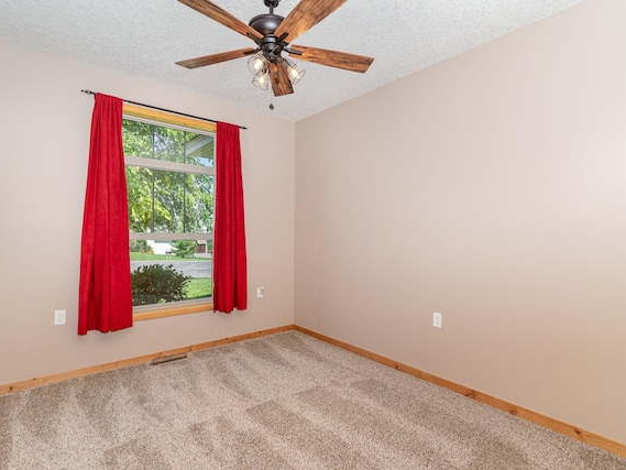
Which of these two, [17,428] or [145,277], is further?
[145,277]

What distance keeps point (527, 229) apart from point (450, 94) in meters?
1.24

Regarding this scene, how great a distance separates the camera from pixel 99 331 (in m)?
3.04

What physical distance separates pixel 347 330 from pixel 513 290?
1783 millimetres

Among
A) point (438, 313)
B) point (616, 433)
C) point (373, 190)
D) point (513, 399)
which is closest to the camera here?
point (616, 433)

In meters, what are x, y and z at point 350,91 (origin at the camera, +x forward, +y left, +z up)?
(3.39, -0.38, 1.44)

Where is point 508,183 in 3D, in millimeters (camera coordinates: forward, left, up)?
(2368, -1401, 369)

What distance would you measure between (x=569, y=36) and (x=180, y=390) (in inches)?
144

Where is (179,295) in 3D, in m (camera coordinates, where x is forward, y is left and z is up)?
(3.68, 1.42, -0.65)

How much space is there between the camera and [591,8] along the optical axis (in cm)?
198

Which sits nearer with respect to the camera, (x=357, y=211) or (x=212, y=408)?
(x=212, y=408)

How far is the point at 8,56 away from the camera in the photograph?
2675 mm

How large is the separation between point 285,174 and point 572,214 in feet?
9.98

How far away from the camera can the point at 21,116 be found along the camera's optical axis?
273 centimetres

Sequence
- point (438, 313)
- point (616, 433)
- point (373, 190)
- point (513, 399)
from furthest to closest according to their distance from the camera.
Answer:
1. point (373, 190)
2. point (438, 313)
3. point (513, 399)
4. point (616, 433)

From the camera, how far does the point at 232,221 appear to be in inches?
145

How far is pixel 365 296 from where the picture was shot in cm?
343

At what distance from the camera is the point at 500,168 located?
95.0 inches

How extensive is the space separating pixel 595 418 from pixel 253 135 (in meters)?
3.87

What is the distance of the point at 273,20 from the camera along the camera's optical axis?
1787 millimetres

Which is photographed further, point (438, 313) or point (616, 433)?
point (438, 313)

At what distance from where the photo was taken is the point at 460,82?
8.66 feet

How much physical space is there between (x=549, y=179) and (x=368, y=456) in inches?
80.2
